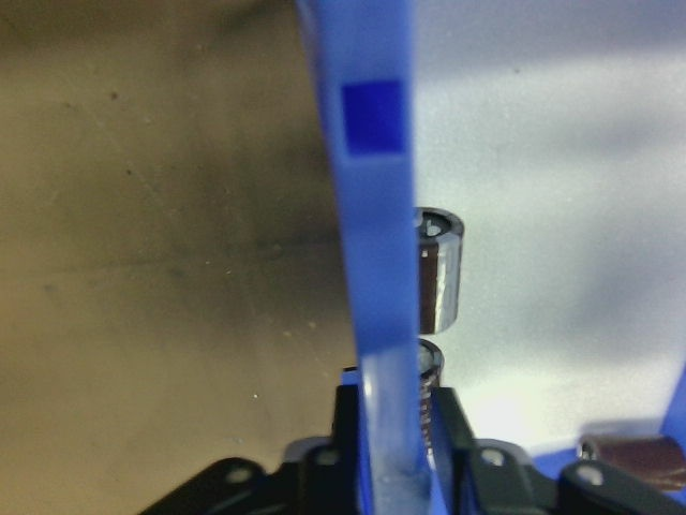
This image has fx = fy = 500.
Q1. Is the surface at (x=85, y=126) nearer than 430 millimeters to the camera or not?
A1. yep

Q2. Is the surface at (x=25, y=491) nearer than 200 millimeters to the camera or not?
A2. nope

Q3. Is the surface at (x=194, y=425) nearer than 400 millimeters to the camera or not?
A3. yep

